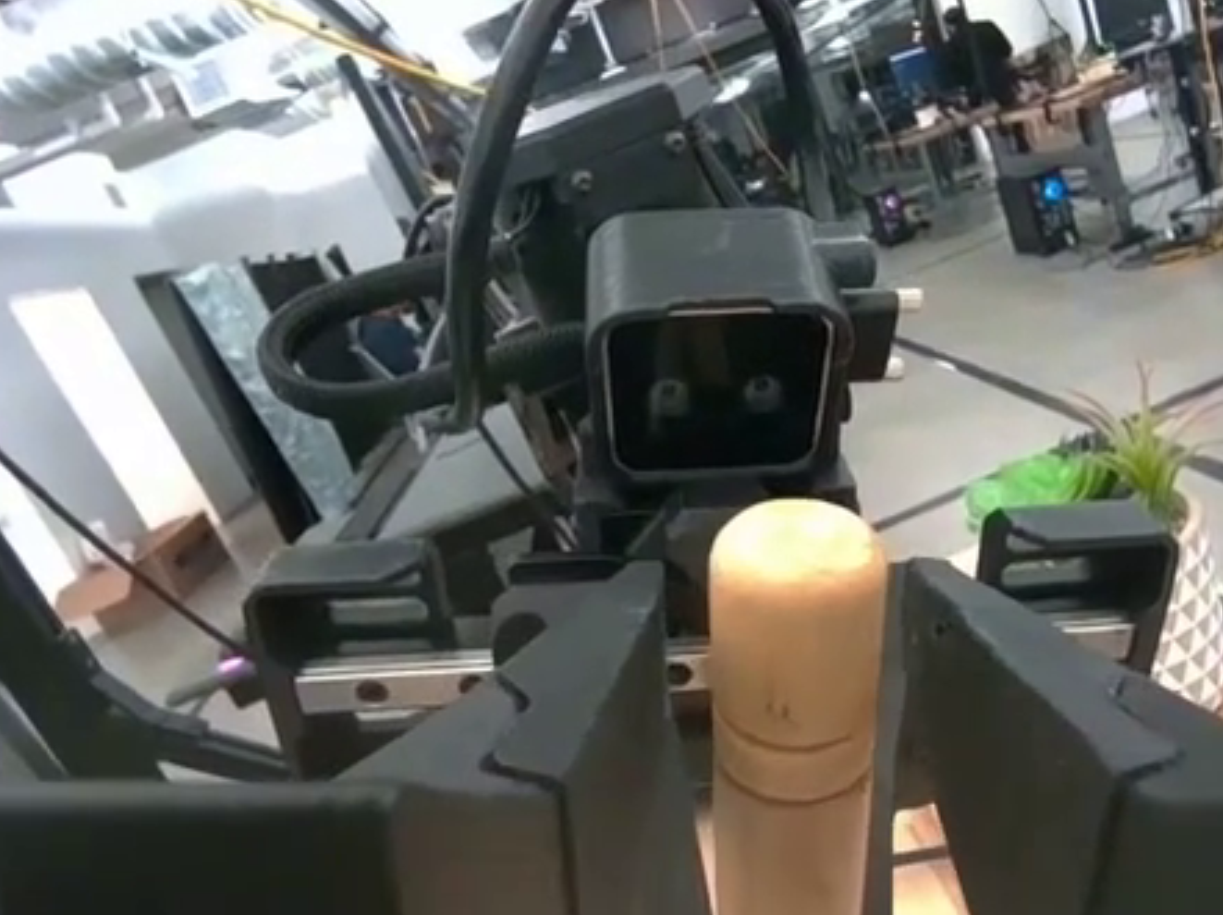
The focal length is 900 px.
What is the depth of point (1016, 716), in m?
0.075
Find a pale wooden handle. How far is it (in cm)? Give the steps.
Location: (797, 575)
Opposite edges: (715, 716), (876, 721)
Span in the image = sqrt((876 - 715)**2 + (721 - 716)**2) = 161 px
Actual span ~ 1.6 cm
Depth = focal length * actual span / span in the image = 900 * 1.6 / 161 = 8.9 cm
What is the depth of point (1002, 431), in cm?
330.6
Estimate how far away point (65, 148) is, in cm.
470.1
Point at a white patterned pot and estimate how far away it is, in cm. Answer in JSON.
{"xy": [1196, 658], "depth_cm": 53.8}
